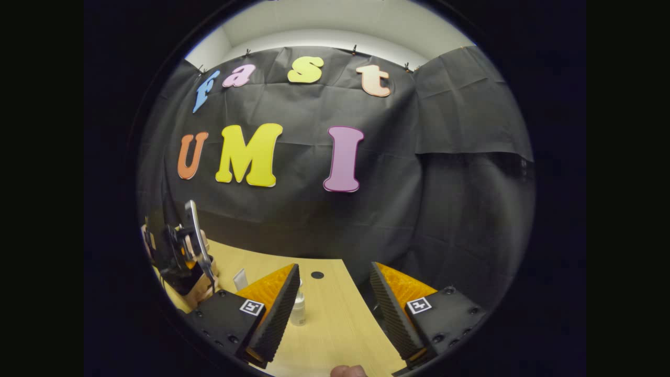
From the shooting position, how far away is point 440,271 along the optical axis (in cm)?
69.5

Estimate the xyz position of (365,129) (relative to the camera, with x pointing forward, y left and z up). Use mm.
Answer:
(734, -150, 402)

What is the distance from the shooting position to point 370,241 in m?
0.860

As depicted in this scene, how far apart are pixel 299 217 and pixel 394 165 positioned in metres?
0.548

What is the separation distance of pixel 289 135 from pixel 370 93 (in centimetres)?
49.6

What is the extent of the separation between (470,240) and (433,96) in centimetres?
87.3

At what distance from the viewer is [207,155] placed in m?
0.639

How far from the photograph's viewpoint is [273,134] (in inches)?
26.75

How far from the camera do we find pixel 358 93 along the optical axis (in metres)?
0.703

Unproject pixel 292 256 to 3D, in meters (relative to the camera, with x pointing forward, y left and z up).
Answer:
(0.808, 0.204, -0.297)

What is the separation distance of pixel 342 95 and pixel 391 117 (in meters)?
0.281

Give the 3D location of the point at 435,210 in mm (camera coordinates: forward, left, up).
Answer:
(774, -523, -37)

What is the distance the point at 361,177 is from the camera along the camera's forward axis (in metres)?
0.785

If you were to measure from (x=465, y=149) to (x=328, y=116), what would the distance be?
0.654 m

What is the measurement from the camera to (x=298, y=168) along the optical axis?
0.729 metres

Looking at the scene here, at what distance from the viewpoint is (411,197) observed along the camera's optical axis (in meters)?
0.856

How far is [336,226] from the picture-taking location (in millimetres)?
810

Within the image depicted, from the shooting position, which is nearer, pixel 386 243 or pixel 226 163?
pixel 226 163

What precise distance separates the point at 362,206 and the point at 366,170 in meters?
0.190

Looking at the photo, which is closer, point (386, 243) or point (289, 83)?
point (289, 83)
